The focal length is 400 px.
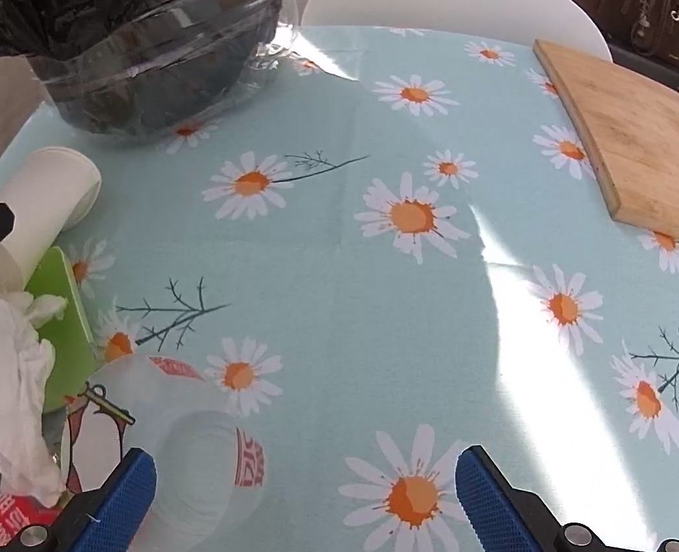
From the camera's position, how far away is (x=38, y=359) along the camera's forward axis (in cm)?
15.9

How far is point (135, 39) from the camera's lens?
19.8 cm

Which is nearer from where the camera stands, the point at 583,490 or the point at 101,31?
the point at 583,490

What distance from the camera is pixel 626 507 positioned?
14.4cm

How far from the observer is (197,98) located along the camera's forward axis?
10.55 inches

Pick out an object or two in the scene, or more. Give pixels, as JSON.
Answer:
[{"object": "clear plastic cup", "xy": [197, 471]}]

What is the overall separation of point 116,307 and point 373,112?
8.98 inches

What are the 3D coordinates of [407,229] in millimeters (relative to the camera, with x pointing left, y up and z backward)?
(-39, 27, -232)

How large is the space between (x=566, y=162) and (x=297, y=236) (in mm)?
212

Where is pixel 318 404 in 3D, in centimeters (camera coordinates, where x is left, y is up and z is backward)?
(1.0, -6.0, -18.2)

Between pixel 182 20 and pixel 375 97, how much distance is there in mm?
160

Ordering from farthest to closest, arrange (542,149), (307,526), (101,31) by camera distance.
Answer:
1. (542,149)
2. (101,31)
3. (307,526)

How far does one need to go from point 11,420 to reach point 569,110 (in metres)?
0.45

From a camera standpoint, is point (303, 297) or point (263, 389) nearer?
point (263, 389)

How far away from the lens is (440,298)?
209 millimetres

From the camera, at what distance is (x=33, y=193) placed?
186 mm

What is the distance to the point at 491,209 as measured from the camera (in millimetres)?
240

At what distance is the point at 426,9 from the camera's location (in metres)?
0.42
